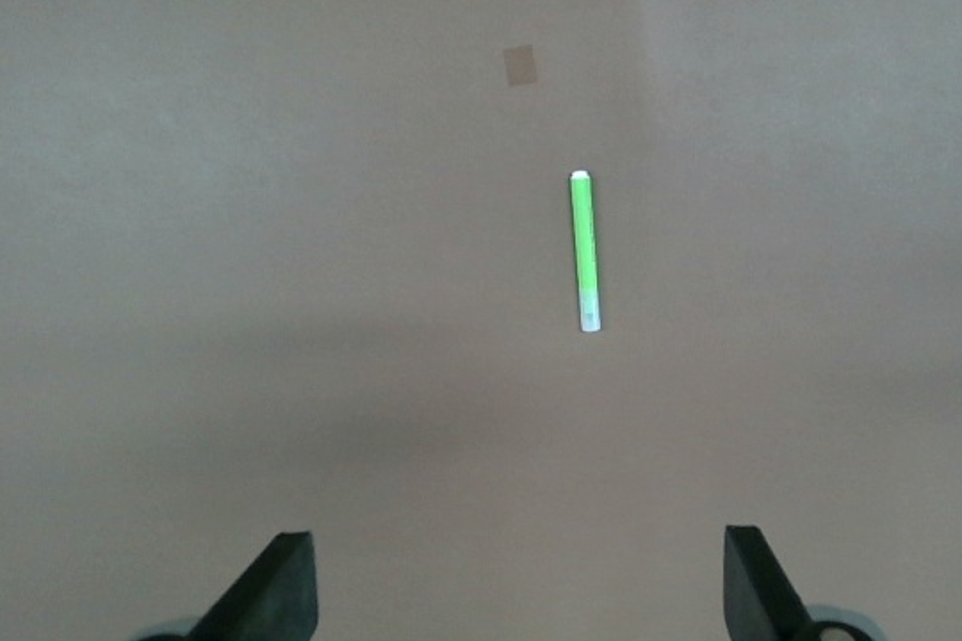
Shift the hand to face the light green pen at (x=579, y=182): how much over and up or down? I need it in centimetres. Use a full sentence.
The end effector points straight at the light green pen at (x=579, y=182) after shifting 2.0 cm to the right and 10.6 cm up.

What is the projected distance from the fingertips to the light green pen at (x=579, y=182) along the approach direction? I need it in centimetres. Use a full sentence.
Along the tool axis, the light green pen at (x=579, y=182) sits beyond the tool tip by 40.8 cm.

